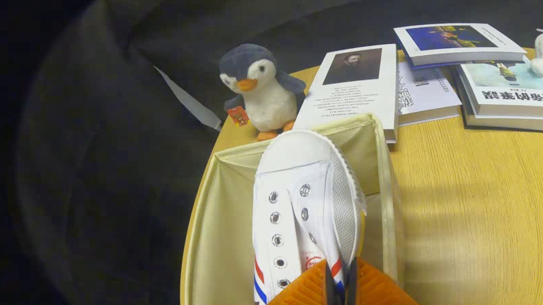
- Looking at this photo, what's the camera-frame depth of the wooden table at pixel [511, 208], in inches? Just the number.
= 6.0
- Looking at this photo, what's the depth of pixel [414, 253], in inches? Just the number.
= 8.4
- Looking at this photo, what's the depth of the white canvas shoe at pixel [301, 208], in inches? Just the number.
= 5.5
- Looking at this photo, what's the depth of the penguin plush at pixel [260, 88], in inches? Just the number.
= 15.9
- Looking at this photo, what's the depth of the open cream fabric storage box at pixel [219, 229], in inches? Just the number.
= 9.8
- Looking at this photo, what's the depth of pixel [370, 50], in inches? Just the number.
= 16.5
